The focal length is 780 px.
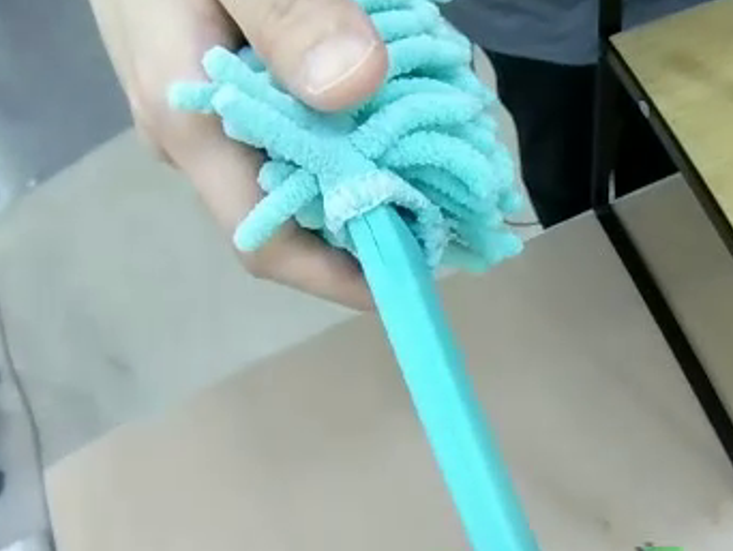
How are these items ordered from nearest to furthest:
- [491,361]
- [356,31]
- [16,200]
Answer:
[356,31], [491,361], [16,200]

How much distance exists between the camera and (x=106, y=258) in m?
1.724

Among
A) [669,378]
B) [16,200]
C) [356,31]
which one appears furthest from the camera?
[16,200]

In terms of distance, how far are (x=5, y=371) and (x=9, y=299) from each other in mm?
185

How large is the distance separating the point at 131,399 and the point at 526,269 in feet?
4.186

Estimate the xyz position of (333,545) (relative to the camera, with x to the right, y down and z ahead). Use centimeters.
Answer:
(-2.1, 14.8, 41.5)

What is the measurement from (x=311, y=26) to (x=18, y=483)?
1.664 meters

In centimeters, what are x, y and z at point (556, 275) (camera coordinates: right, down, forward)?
(10.9, -0.1, 44.3)

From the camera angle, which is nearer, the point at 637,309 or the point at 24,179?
the point at 637,309

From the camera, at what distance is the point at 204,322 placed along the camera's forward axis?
5.194 feet

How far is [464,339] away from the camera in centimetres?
44.2

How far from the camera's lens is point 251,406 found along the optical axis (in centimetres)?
46.2

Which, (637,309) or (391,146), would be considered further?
(637,309)

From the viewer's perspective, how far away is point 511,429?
1.358ft

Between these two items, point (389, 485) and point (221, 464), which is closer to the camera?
point (389, 485)

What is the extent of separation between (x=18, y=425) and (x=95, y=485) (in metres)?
1.306

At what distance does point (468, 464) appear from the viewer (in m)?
0.144

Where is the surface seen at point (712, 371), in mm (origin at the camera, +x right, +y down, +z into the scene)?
(190, 51, 397)

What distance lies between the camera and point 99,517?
1.512 feet

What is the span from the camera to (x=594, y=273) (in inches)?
17.24

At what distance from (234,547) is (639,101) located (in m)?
0.323

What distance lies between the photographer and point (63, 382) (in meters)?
1.621

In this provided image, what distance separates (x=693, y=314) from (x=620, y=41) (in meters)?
0.179
